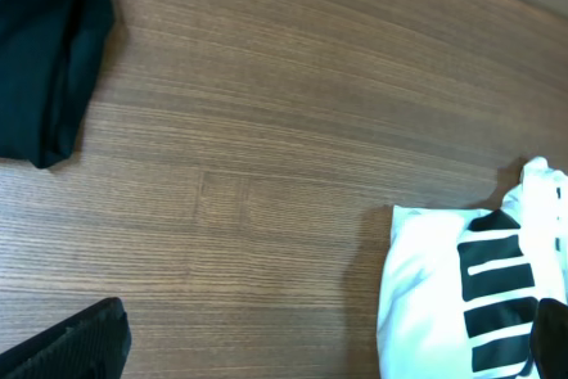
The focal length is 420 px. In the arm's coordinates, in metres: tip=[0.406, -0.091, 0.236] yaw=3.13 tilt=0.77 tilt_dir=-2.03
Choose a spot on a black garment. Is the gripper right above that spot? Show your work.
Black garment: at (3, 111)
Spot straight below the gripper: (203, 280)
Gap right in the picture ≈ -0.132 m
Gap up in the picture ≈ 0.102 m
Picture right, in the arm's axes = (cos(yaw), sin(yaw)) = (cos(3.13), sin(3.13)) = (-1.000, 0.012)
Picture up, in the arm's axes = (-sin(yaw), cos(yaw)) = (-0.012, -1.000)
Move = gap right * picture right + gap up * picture up = -0.132 * (-1.000, 0.012) + 0.102 * (-0.012, -1.000) = (0.131, -0.104) m
Goal = tip + move = (0.406, -0.091) + (0.131, -0.104) = (0.537, -0.195) m
Distance to move = sqrt(0.131^2 + (-0.104)^2) = 0.167 m
Lined up (within 0.02 m)? 0.167 >= 0.02, so no
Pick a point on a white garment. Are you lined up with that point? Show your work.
White garment: at (428, 344)
Spot straight below the gripper: (203, 280)
Gap right in the picture ≈ 0.180 m
Gap up in the picture ≈ -0.051 m
Picture right, in the arm's axes = (cos(yaw), sin(yaw)) = (cos(3.13), sin(3.13)) = (-1.000, 0.012)
Picture up, in the arm's axes = (-sin(yaw), cos(yaw)) = (-0.012, -1.000)
Move = gap right * picture right + gap up * picture up = 0.180 * (-1.000, 0.012) + (-0.051) * (-0.012, -1.000) = (-0.179, 0.053) m
Goal = tip + move = (0.406, -0.091) + (-0.179, 0.053) = (0.227, -0.038) m
Distance to move = sqrt((-0.179)^2 + 0.053^2) = 0.187 m
Lined up (within 0.02 m)? 0.187 >= 0.02, so no
